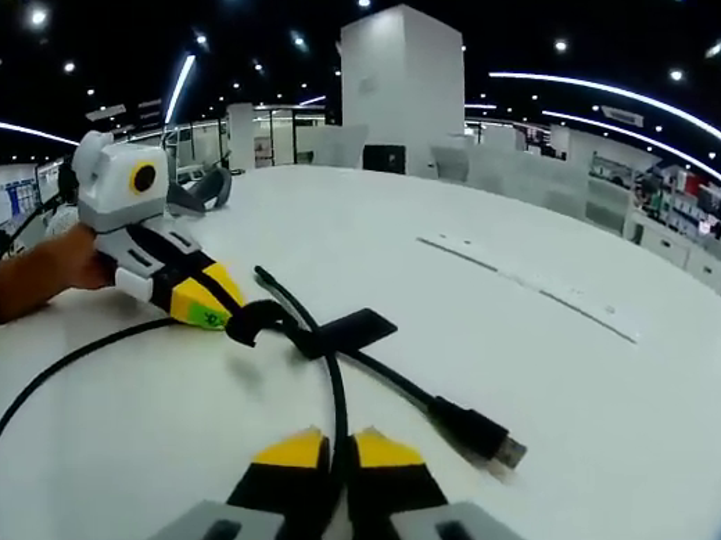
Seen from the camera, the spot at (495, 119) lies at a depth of 513.6 centimetres.
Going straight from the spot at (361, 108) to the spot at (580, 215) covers 269.2 centimetres.
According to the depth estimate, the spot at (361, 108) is 281.3 centimetres from the camera.
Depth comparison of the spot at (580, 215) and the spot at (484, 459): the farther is the spot at (580, 215).
